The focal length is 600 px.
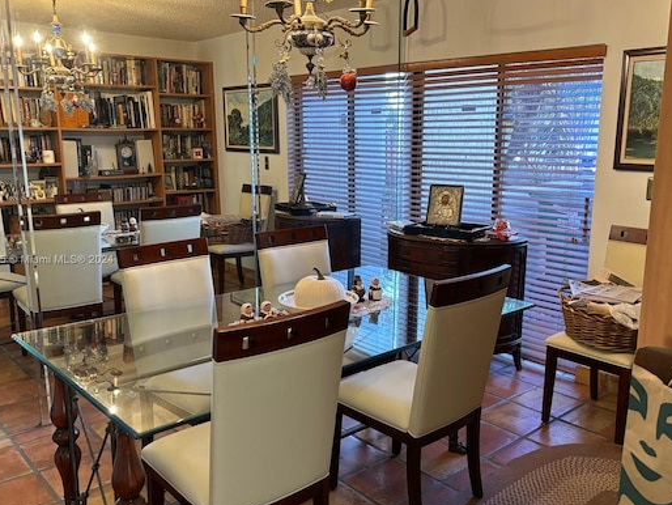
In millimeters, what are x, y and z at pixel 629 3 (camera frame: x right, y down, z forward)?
(1563, -1326, 3127)

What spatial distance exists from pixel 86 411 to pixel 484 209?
271 cm

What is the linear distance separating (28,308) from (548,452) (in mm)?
2867

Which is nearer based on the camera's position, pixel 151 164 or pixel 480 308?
pixel 480 308

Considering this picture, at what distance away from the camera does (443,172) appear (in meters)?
4.24

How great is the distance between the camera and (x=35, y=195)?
3273 millimetres

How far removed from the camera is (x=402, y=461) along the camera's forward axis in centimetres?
272

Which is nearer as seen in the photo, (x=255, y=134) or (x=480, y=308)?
(x=480, y=308)

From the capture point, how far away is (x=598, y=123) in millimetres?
3359

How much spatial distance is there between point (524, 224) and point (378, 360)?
199 centimetres

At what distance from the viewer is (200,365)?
6.74 ft

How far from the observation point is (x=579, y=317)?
9.22 ft

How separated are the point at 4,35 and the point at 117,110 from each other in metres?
0.62

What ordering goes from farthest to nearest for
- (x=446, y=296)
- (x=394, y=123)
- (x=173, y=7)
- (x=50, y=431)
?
(x=394, y=123) > (x=173, y=7) > (x=50, y=431) > (x=446, y=296)

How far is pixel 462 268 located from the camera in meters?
3.55

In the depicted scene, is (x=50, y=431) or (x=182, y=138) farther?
(x=182, y=138)

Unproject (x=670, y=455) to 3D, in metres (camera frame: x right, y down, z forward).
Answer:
(0.58, 0.35, 1.00)

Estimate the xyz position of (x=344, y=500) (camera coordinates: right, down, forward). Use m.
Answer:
(0.04, 1.01, 2.42)

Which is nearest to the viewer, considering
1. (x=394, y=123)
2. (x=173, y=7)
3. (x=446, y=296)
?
(x=446, y=296)

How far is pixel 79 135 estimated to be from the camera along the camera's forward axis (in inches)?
130

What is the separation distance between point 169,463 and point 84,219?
6.34ft

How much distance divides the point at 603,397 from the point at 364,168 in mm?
2288

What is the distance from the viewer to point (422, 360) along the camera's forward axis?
2017 mm
